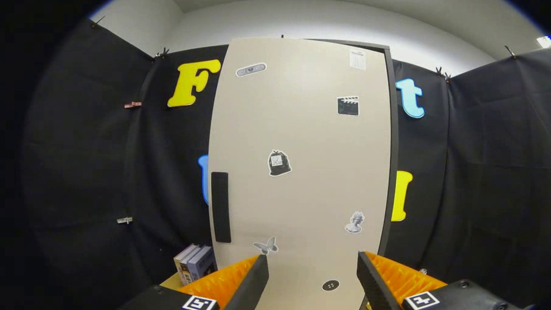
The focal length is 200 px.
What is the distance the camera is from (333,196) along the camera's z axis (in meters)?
0.36

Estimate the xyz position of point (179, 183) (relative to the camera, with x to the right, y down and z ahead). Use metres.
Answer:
(-0.494, 0.154, 0.927)

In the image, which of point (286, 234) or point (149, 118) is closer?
point (286, 234)

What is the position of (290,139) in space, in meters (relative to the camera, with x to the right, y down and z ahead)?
(0.026, -0.032, 0.361)

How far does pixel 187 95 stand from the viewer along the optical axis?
96.2cm

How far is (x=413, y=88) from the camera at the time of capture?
920 mm

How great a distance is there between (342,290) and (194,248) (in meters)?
0.52

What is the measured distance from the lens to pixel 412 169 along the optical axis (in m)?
0.90

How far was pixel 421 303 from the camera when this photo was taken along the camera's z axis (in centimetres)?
4.5

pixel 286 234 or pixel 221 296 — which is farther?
pixel 286 234

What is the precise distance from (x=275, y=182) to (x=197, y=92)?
2.810 feet

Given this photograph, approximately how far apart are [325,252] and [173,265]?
42.01 inches

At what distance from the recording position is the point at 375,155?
14.16 inches

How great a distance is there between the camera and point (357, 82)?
37.1 cm

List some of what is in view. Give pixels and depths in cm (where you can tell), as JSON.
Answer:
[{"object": "black vertical handle", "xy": [220, 206], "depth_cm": 34.5}, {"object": "shoe cabinet", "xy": [300, 176], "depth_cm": 35.8}, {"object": "black cloth wall", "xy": [100, 188]}]

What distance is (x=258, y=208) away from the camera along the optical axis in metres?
0.35

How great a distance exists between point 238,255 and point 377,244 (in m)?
0.30

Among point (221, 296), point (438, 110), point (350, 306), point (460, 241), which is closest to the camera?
point (221, 296)
